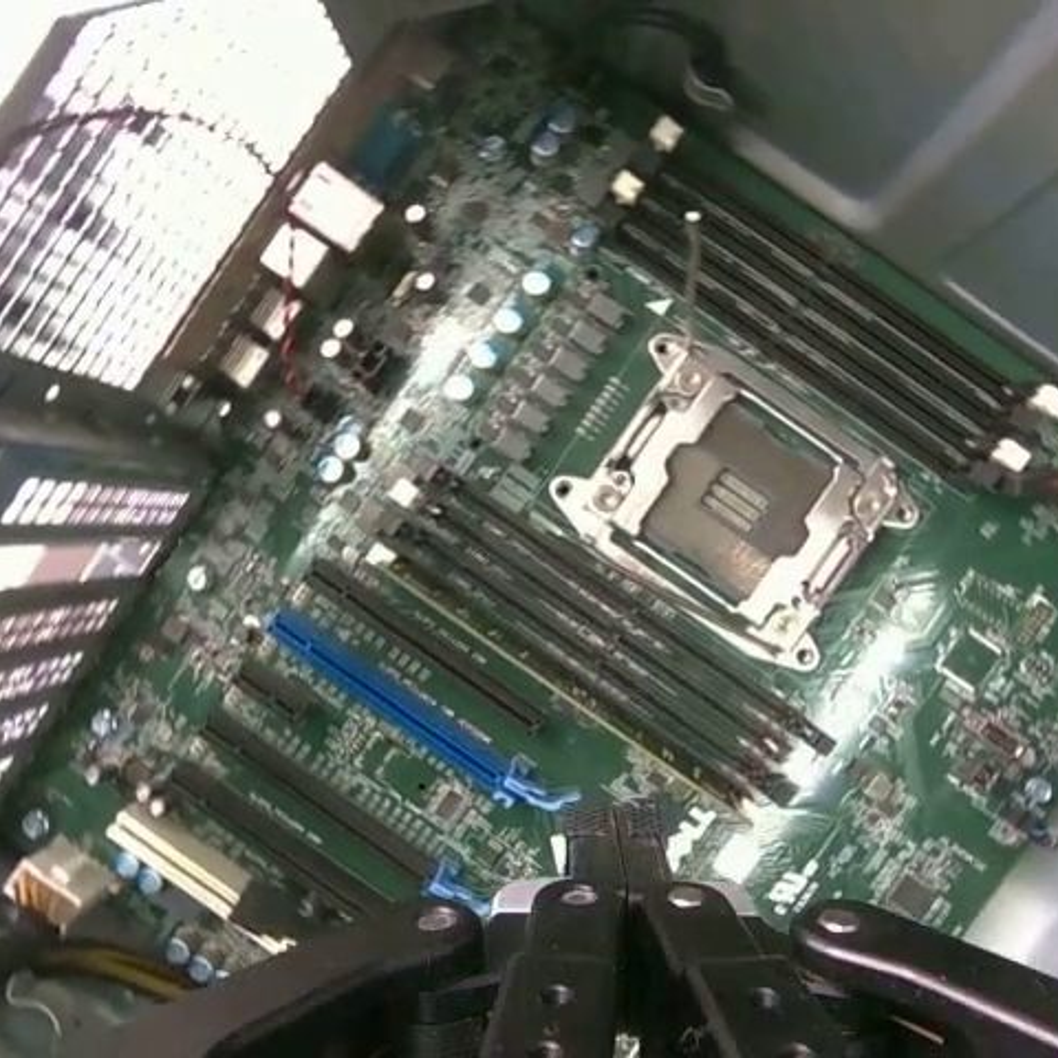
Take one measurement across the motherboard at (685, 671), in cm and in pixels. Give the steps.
Physical span ≈ 29.8 cm
Opposite edges: (222, 421), (1021, 853)
Apparent span = √((1021 − 222)² + (853 − 421)²) = 908 px
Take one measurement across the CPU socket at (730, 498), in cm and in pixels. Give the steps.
Physical span ≈ 8.3 cm
Opposite edges: (628, 428), (843, 575)
Apparent span = √((843 − 628)² + (575 − 428)²) = 260 px
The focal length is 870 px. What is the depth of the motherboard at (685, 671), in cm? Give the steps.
Distance = focal length × physical span / apparent span = 870 × 29.8 / 908 = 28.6 cm
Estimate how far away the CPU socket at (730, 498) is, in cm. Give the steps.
Distance = focal length × physical span / apparent span = 870 × 8.3 / 260 = 27.8 cm
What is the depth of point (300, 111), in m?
0.24
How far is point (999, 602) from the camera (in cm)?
28.0
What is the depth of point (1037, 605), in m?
0.28
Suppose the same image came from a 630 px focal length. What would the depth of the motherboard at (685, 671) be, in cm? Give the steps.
Distance = focal length × physical span / apparent span = 630 × 29.8 / 908 = 20.7 cm
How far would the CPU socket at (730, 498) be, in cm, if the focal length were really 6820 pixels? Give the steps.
Distance = focal length × physical span / apparent span = 6820 × 8.3 / 260 = 217.7 cm
